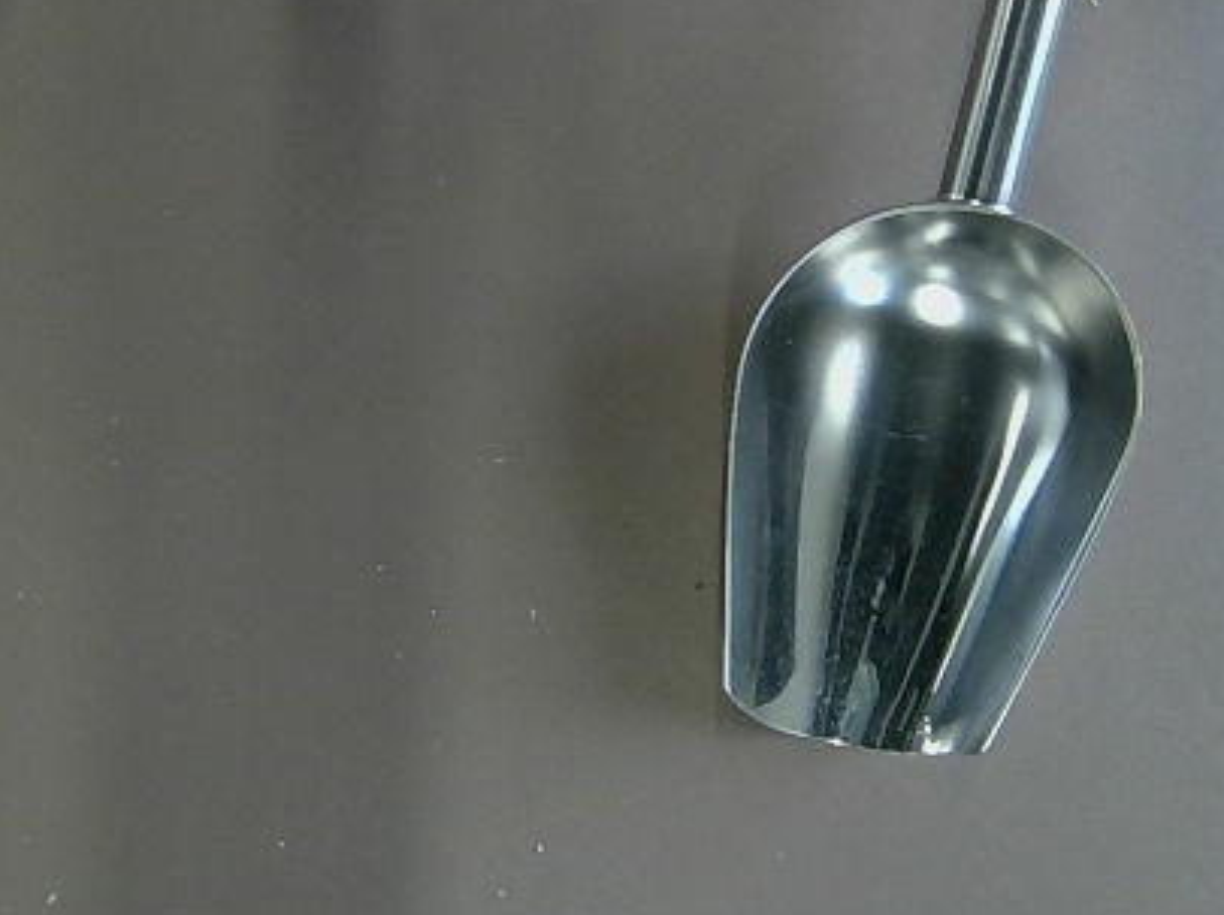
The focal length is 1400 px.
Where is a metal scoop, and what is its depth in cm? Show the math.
Location: (935, 502)
Endpoints: (833, 233), (1136, 345)
Apparent size = √((1136 - 833)² + (345 - 233)²) = 323 px
Physical size ≈ 7.6 cm
Depth = focal length × physical size / apparent size = 1400 × 7.6 / 323 = 32.9 cm
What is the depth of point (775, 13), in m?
0.378
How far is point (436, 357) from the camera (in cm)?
38.0
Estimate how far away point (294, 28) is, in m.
0.381
